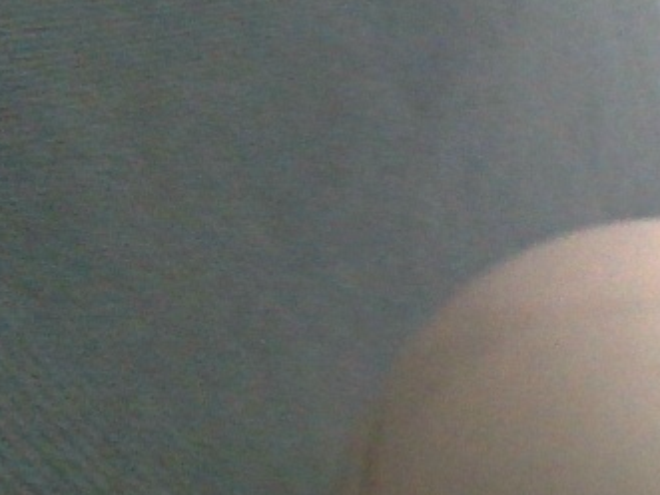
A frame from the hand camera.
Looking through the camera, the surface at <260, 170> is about 21.3 cm away.
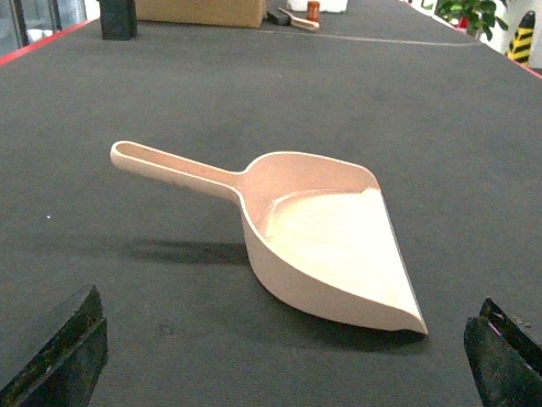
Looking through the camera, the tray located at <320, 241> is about 44.9 cm away.
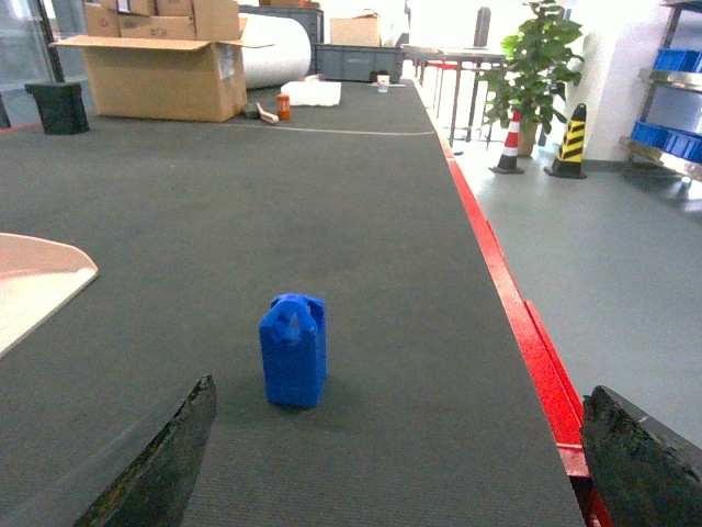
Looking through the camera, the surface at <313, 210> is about 80.7 cm away.
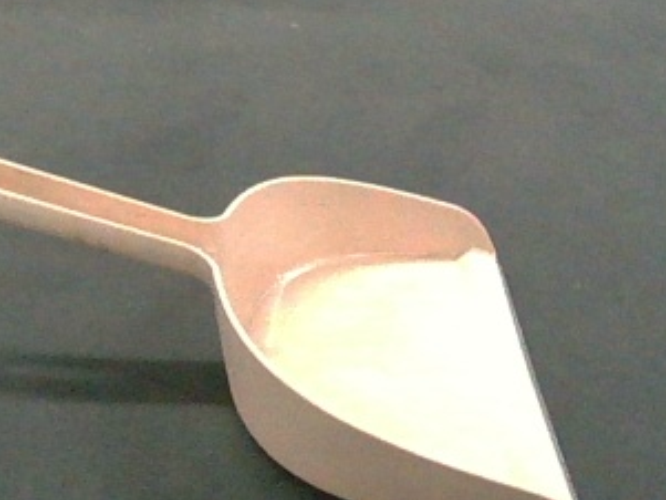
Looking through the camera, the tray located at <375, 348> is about 45.7 cm away.
